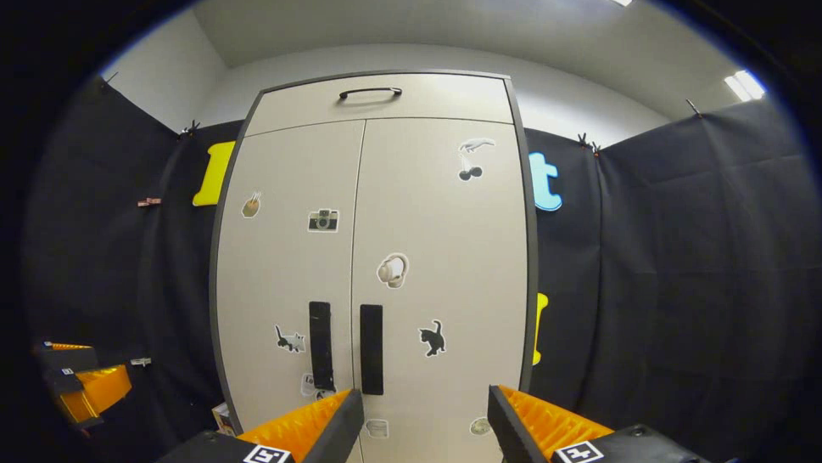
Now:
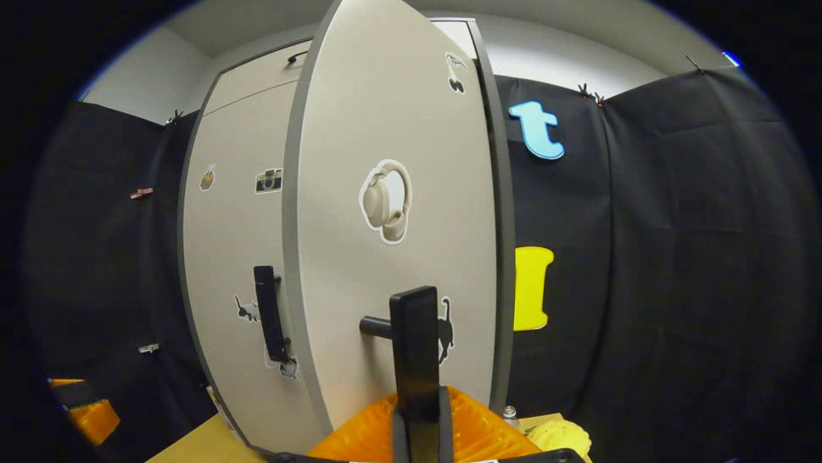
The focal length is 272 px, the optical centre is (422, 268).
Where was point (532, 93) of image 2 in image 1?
[536, 143]
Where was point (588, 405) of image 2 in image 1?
hidden
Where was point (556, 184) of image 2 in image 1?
[553, 235]
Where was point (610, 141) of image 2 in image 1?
[603, 191]
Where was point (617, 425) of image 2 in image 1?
hidden
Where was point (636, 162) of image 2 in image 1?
[625, 213]
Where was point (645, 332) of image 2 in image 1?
[627, 364]
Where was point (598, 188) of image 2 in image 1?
[589, 237]
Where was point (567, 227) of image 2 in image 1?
[561, 274]
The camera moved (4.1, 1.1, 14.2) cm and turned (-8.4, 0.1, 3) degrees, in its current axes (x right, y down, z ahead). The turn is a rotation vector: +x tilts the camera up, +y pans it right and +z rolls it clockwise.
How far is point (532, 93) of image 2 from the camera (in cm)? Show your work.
In image 1: (536, 143)
Lens distortion: too large to triangulate
Depth ≈ 82.9 cm
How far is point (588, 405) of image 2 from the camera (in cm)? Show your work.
In image 1: hidden, so can't triangulate
Depth ≈ 85.4 cm
